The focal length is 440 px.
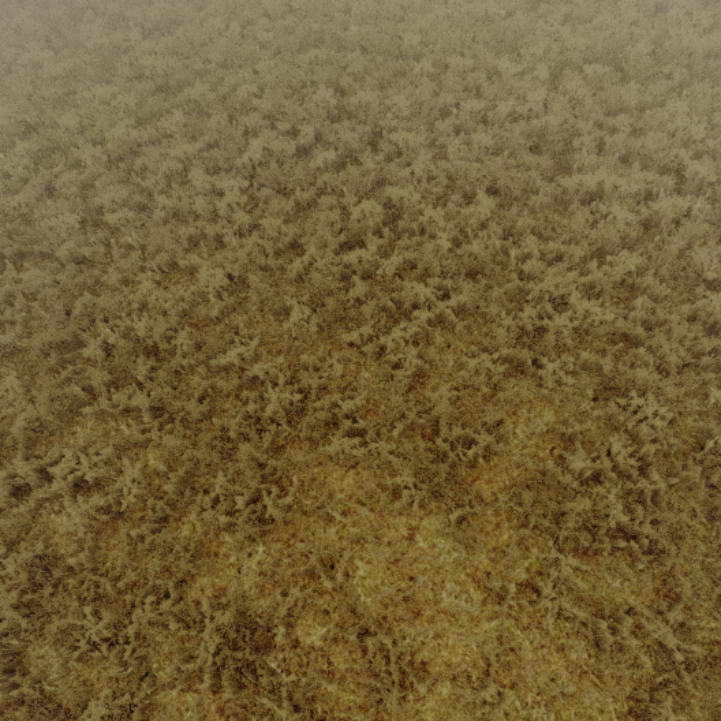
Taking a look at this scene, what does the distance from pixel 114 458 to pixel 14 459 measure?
1.34m

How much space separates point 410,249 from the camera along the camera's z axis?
7.32m

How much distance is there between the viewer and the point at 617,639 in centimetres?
460

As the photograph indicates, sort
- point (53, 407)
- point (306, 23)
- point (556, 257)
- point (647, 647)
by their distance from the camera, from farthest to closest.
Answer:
1. point (306, 23)
2. point (556, 257)
3. point (53, 407)
4. point (647, 647)

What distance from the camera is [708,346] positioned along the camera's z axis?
6.23 metres

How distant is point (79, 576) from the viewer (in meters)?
5.48

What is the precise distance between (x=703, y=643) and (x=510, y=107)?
969 centimetres

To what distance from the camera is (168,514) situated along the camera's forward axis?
564 centimetres

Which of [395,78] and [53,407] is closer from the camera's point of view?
[53,407]

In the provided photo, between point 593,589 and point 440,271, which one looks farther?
point 440,271

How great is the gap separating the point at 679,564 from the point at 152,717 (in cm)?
591

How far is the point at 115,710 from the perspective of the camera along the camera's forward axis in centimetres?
455

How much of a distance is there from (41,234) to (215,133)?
414cm

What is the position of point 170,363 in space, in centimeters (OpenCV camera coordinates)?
(-302, 4, 695)

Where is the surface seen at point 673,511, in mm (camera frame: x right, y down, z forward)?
(3550, 1700, 4969)

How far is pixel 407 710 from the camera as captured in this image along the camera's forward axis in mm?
4520

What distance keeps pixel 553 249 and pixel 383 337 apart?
3453 millimetres

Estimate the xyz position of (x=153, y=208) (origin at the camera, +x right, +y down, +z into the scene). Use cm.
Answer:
(-428, -316, 899)

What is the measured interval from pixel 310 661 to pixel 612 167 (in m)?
8.95

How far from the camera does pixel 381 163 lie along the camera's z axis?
9.04 metres

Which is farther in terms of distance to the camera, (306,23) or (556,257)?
(306,23)

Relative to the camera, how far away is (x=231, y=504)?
5.79 meters

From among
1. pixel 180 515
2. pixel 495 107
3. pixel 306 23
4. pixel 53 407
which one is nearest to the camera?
pixel 180 515
